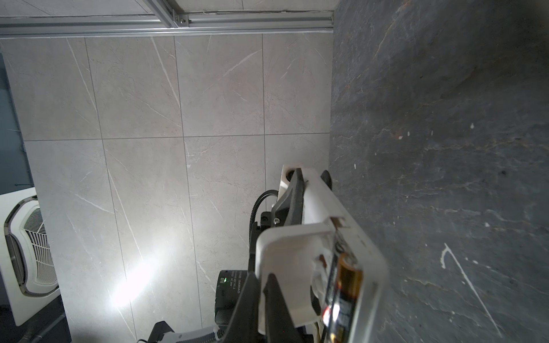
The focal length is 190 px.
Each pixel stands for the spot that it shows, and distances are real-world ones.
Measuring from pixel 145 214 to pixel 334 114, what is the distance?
2.120 ft

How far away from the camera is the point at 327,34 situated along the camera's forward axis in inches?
21.67

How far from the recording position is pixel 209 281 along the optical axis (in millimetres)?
684

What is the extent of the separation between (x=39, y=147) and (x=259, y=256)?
2.828ft

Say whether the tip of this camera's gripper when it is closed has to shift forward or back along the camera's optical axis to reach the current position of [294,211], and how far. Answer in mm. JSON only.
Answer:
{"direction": "forward", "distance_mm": 56}

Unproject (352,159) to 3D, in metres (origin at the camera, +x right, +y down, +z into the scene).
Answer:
(0.182, -0.024, 0.389)

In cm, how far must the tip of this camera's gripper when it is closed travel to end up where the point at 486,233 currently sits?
20.0

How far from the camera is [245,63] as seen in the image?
0.56m

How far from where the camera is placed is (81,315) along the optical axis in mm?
702

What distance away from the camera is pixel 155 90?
0.57m

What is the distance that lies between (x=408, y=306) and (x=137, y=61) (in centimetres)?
78.1

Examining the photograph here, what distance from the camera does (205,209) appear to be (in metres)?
0.64

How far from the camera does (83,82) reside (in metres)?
0.56

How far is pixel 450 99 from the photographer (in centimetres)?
18.7

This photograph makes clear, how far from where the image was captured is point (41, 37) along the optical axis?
53.1cm

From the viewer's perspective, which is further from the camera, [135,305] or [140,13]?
[135,305]

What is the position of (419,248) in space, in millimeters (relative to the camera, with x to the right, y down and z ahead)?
(188, 86, 229)

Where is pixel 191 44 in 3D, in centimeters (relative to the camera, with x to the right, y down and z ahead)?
(-20.5, -34.3, 54.9)

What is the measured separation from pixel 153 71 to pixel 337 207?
2.131ft

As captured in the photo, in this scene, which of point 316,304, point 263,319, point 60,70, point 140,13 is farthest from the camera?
point 60,70

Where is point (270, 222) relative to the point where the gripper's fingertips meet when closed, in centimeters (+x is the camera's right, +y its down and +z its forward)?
(0.8, 0.0, 10.9)

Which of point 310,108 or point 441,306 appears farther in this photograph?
point 310,108

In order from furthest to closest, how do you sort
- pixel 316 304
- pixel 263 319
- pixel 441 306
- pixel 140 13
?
1. pixel 140 13
2. pixel 441 306
3. pixel 316 304
4. pixel 263 319

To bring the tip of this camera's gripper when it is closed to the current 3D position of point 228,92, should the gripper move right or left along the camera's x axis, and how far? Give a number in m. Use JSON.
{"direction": "left", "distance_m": 0.104}

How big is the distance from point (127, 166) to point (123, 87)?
222 mm

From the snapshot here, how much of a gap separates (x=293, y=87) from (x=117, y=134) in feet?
1.82

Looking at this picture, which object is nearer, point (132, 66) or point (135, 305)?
point (132, 66)
